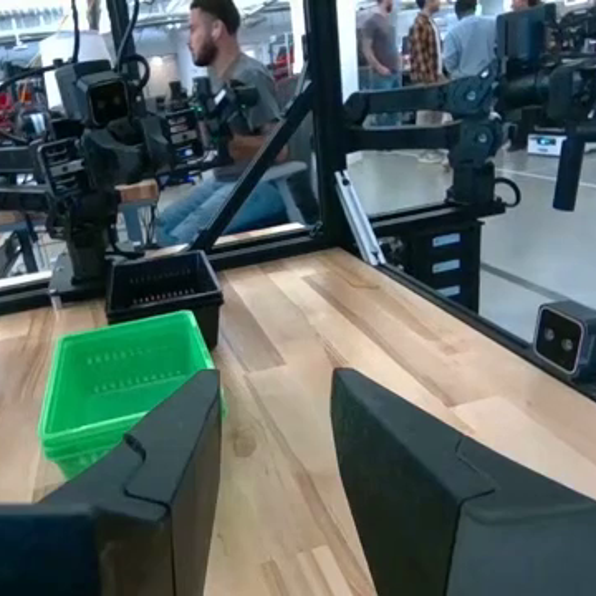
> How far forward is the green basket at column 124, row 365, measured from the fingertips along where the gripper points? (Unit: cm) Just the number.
32.5
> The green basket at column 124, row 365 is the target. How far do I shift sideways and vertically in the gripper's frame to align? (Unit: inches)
4.2 left, 6.1 down
